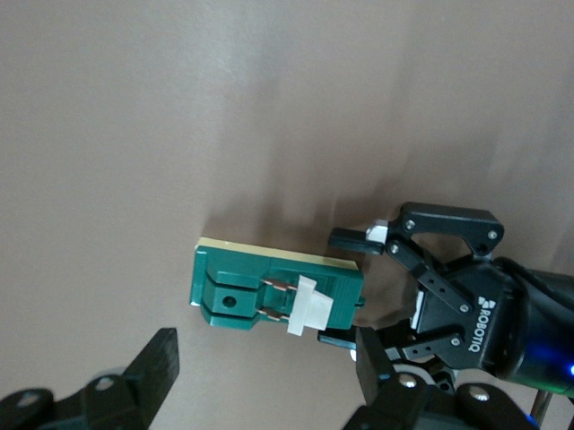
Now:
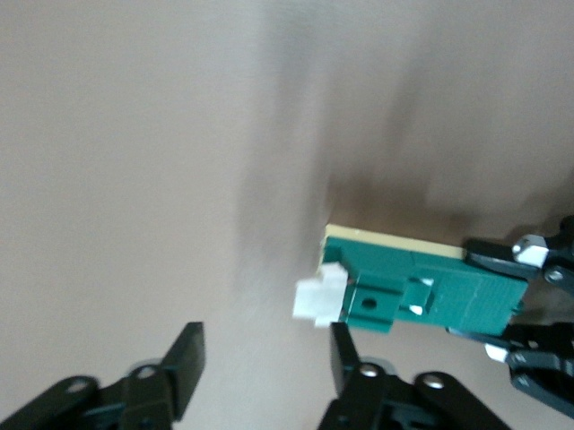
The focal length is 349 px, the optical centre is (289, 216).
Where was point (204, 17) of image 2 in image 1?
[86, 56]
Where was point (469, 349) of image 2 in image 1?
[336, 350]
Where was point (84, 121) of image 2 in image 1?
out of view
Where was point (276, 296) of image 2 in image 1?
[159, 309]
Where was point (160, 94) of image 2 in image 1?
[44, 119]
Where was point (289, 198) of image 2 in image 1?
[166, 214]
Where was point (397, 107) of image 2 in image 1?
[252, 136]
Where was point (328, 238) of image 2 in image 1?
[199, 247]
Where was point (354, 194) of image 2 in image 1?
[223, 210]
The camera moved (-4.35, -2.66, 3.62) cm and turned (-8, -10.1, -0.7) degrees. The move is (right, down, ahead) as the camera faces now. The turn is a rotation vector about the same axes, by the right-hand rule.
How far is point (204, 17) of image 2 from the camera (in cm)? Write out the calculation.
In image 1: (86, 56)
Lens distortion: small
Corrected for the turn = (86, 56) rotated by (8, 10.1, 0.7) degrees = (152, 7)
Parallax in x = 152 − 204 = -52 px
Pixels from centre = 152 − 289 = -137 px
Depth = (focal length × move right − pixels from centre × move ahead) ÷ parallax = (349 × (-4.35) − (-137) × 3.62) ÷ (-52) = (-1518.15 − (-495.94)) ÷ (-52) = -1022.21 ÷ (-52) = 19.7 cm
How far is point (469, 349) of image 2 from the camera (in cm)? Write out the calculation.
In image 1: (336, 350)
Lens distortion: small
Corrected for the turn = (336, 350) rotated by (8, 10.1, 0.7) degrees = (396, 301)
Parallax in x = 396 − 469 = -73 px
Pixels from centre = 396 − 289 = 107 px
Depth = (focal length × move right − pixels from centre × move ahead) ÷ parallax = (349 × (-4.35) − 107 × 3.62) ÷ (-73) = (-1518.15 − 387.34) ÷ (-73) = -1905.49 ÷ (-73) = 26.1 cm
